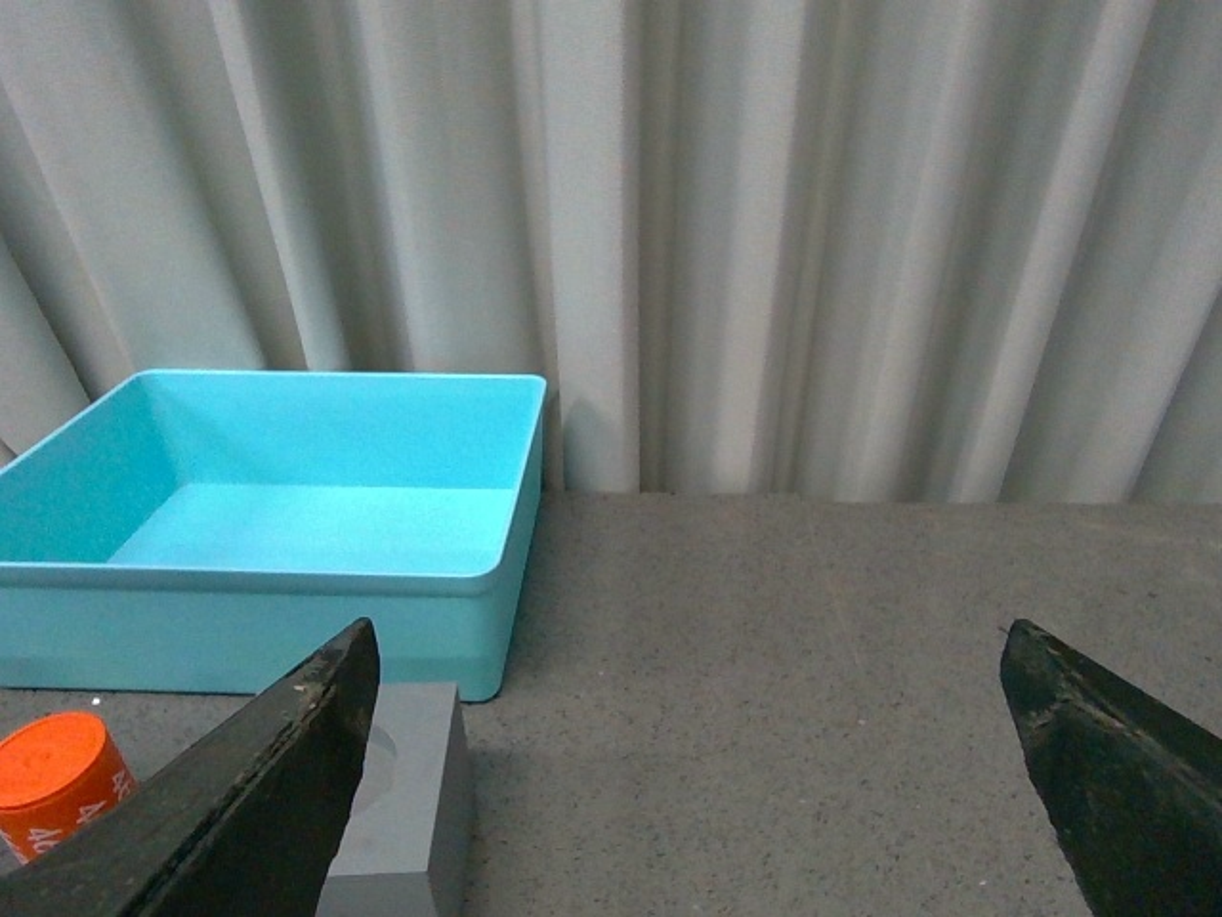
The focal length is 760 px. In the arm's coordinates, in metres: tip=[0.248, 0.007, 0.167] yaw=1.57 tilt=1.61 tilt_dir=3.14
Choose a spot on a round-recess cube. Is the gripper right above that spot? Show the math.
Round-recess cube: at (405, 812)
Spot straight below the gripper: below the picture
Error right in the picture ≈ -0.091 m
Error up in the picture ≈ 0.114 m
Picture right, in the arm's axes = (cos(yaw), sin(yaw)) = (cos(1.57), sin(1.57)) = (0.001, 1.000)
Picture up, in the arm's axes = (-sin(yaw), cos(yaw)) = (-1.000, 0.001)
Move = error right · picture right + error up · picture up = -0.091 · (0.001, 1.000) + 0.114 · (-1.000, 0.001) = (-0.114, -0.091) m
New position = tip + move = (0.248, 0.007) + (-0.114, -0.091) = (0.134, -0.084) m
Length of the move = √((-0.114)² + (-0.091)²) = 0.146 m
Lined up (within 0.02 m)? 0.146 ≥ 0.02, so no
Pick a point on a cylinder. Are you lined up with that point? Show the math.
Cylinder: at (58, 780)
Spot straight below the gripper: below the picture
Error right in the picture ≈ -0.228 m
Error up in the picture ≈ 0.124 m
Picture right, in the arm's axes = (cos(yaw), sin(yaw)) = (cos(1.57), sin(1.57)) = (0.001, 1.000)
Picture up, in the arm's axes = (-sin(yaw), cos(yaw)) = (-1.000, 0.001)
Move = error right · picture right + error up · picture up = -0.228 · (0.001, 1.000) + 0.124 · (-1.000, 0.001) = (-0.124, -0.228) m
New position = tip + move = (0.248, 0.007) + (-0.124, -0.228) = (0.124, -0.221) m
Length of the move = √((-0.124)² + (-0.228)²) = 0.260 m
Lined up (within 0.02 m)? 0.260 ≥ 0.02, so no
